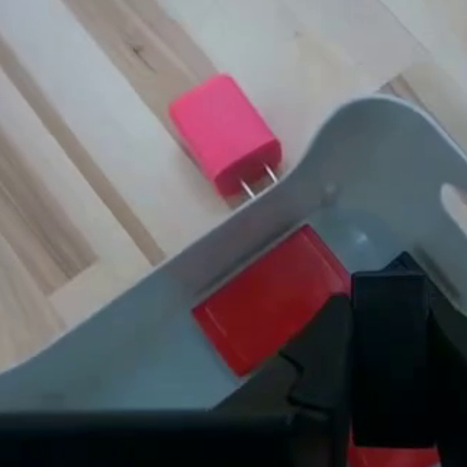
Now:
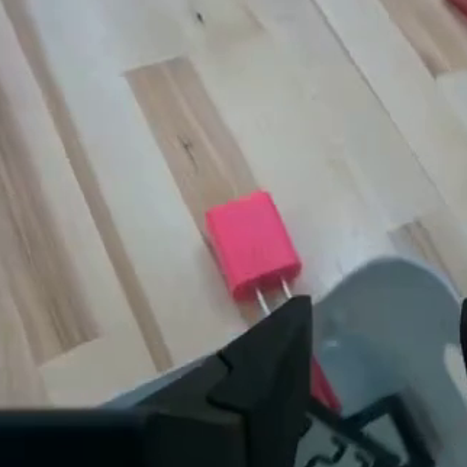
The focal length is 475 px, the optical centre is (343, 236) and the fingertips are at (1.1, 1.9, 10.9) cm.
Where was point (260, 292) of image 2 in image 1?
[244, 182]
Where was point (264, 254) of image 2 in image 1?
[237, 139]
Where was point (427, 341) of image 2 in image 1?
[423, 190]
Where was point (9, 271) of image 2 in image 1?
out of view
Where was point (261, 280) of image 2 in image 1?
[242, 167]
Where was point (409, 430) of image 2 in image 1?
[426, 285]
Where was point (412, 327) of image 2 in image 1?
[403, 176]
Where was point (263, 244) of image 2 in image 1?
[233, 129]
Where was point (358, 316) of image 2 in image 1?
[348, 180]
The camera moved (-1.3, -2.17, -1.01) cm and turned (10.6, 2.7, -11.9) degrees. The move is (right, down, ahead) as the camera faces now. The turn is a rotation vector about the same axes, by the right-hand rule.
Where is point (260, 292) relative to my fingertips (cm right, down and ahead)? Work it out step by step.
Same point in image 1: (244, 182)
Lens distortion: small
With the camera's turn undone = (244, 182) rotated by (-10.6, -2.7, 11.9) degrees = (226, 248)
Parallax in y = 248 - 292 = -44 px
Pixels from centre = 248 - 236 = 12 px
Depth = (focal length * move down - pixels from centre * move ahead) / parallax = (475 * (-2.17) - 12 * (-1.01)) / (-44) = (-1030.75 - (-12.12)) / (-44) = -1018.63 / (-44) = 23.2 cm
Right of the camera = (x - centre x) * depth / focal length = (260 - 343) * 23.2 / 475 = -4.1 cm
Down from the camera = (y - centre y) * depth / focal length = (292 - 236) * 23.2 / 475 = 2.7 cm
Offset = (right, down, depth) - fingertips = (-4.1, 2.7, 23.2) - (1.1, 1.9, 10.9) = (-5.2, 0.8, 12.3) cm
Between the fingers? no
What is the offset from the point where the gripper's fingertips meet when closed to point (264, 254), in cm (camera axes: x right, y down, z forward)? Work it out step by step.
Same point in image 1: (237, 139)
Lens distortion: small
With the camera's turn undone = (237, 139) rotated by (-10.6, -2.7, 11.9) degrees = (229, 205)
Parallax in y = 205 - 254 = -49 px
Pixels from centre = 205 - 236 = -31 px
Depth = (focal length * move down - pixels from centre * move ahead) / parallax = (475 * (-2.17) - (-31) * (-1.01)) / (-49) = (-1030.75 - 31.31) / (-49) = -1062.06 / (-49) = 21.7 cm
Right of the camera = (x - centre x) * depth / focal length = (264 - 343) * 21.7 / 475 = -3.6 cm
Down from the camera = (y - centre y) * depth / focal length = (254 - 236) * 21.7 / 475 = 0.8 cm
Offset = (right, down, depth) - fingertips = (-3.6, 0.8, 21.7) - (1.1, 1.9, 10.9) = (-4.7, -1.1, 10.8) cm
Between the fingers? no
